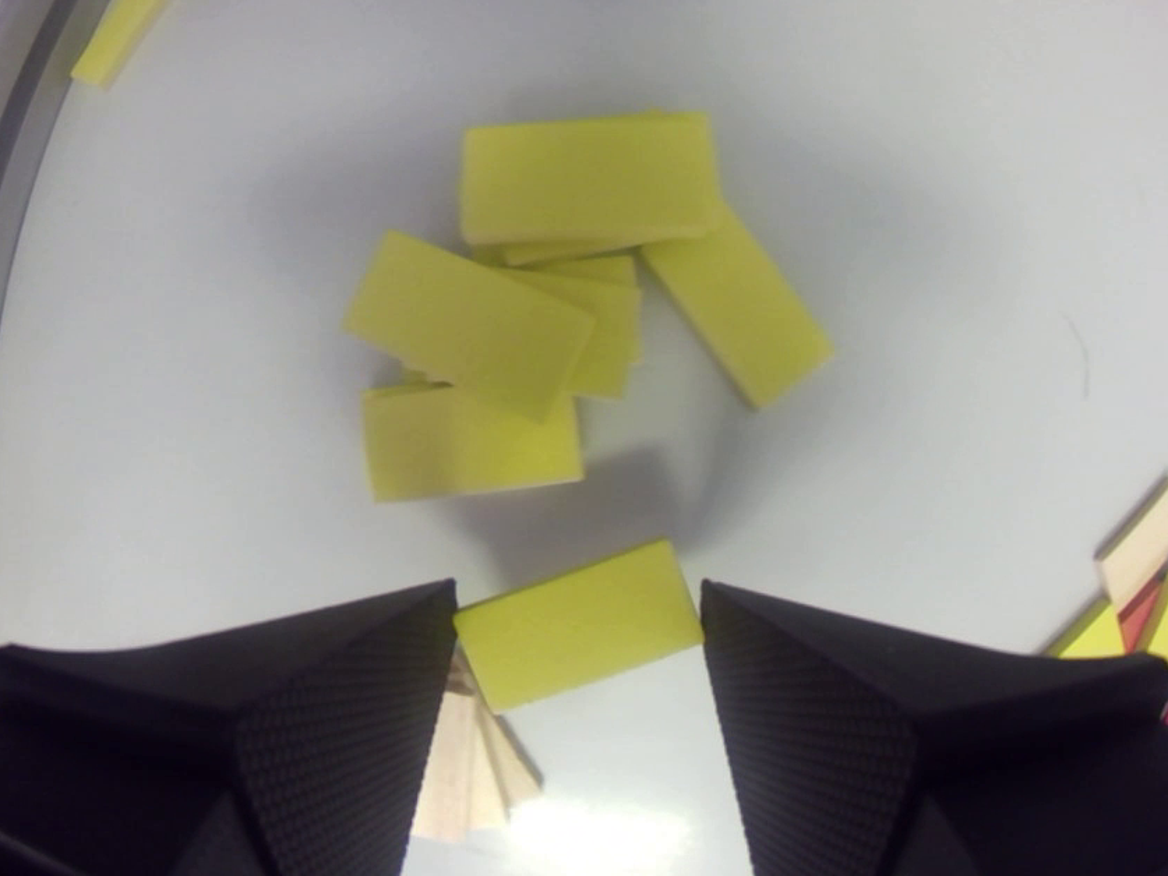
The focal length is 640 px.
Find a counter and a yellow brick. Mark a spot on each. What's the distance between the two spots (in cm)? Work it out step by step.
Counter: at (946, 242), depth ≈ 12.9 cm
Yellow brick: at (577, 629), depth ≈ 13.0 cm
Difference in the image plane ≈ 12.3 cm
Depth difference = 13.0 - 12.9 = 0.1 cm
Total distance = √(difference in the image plane² + depth difference²) = √(12.3² + 0.1²) = 12.3 cm
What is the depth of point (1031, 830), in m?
0.038
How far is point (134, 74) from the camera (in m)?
0.135
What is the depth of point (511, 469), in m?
0.121
